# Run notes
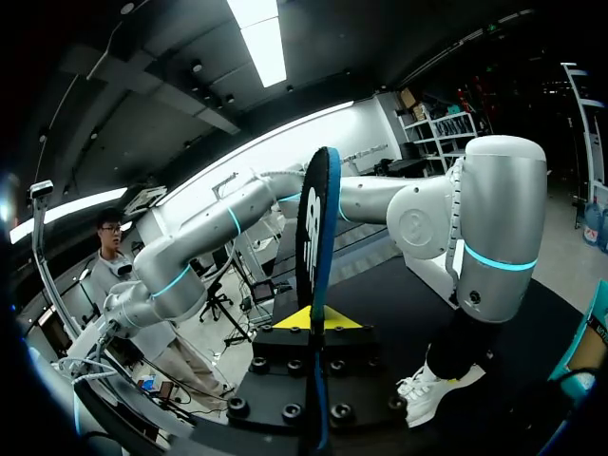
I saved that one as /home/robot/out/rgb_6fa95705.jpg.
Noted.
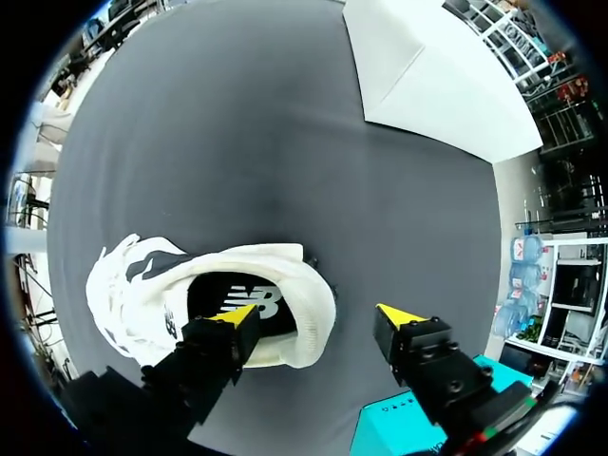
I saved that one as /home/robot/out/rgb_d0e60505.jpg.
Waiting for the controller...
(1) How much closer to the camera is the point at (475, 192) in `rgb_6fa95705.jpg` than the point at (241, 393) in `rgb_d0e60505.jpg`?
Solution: 0.03 m.
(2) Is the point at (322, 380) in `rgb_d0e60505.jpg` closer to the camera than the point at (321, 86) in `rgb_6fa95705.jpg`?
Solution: Yes.
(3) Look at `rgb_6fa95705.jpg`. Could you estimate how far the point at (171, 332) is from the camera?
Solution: 0.96 m.
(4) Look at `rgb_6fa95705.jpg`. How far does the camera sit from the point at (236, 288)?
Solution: 3.28 m.
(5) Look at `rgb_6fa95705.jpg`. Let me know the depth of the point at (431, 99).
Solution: 2.58 m.
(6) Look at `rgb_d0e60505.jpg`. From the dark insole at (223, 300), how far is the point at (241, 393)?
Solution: 0.15 m.
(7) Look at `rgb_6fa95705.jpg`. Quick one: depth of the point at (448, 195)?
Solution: 0.19 m.
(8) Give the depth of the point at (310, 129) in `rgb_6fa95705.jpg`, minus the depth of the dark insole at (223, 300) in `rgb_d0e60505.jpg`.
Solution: 4.19 m.
